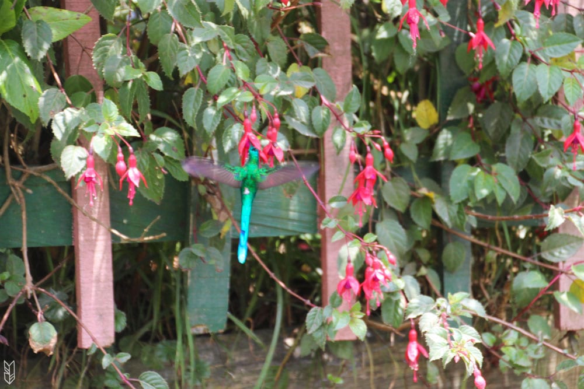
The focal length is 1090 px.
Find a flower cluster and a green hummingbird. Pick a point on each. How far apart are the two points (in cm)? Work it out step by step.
Flower cluster: pixel (366, 185), depth ≈ 119.6 cm
Green hummingbird: pixel (247, 183), depth ≈ 122.1 cm
Difference in the image plane ≈ 13.1 cm
Depth difference = 122.1 - 119.6 = 2.5 cm
Total distance = √(difference in the image plane² + depth difference²) = √(13.1² + 2.5²) = 13.3 cm
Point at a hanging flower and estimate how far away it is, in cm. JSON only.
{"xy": [414, 351], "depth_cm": 118.1}
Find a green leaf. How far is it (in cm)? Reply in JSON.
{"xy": [59, 20], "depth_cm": 112.7}
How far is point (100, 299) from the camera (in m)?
1.23
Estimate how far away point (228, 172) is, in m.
1.21
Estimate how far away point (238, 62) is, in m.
1.14
